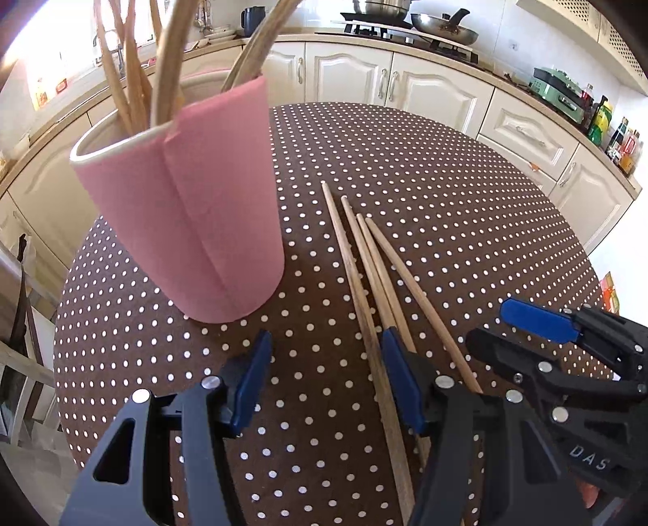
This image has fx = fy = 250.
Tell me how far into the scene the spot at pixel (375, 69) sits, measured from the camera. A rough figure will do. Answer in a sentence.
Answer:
It's 740 mm away.
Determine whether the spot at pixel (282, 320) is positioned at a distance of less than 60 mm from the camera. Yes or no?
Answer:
No
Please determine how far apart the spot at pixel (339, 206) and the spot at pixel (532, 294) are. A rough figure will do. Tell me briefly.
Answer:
Roughly 169 mm in a straight line.
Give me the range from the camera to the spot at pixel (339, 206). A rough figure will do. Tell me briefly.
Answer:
Close to 183 mm.
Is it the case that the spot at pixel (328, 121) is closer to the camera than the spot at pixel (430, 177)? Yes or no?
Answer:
No
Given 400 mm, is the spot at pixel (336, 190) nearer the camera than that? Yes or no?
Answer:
Yes
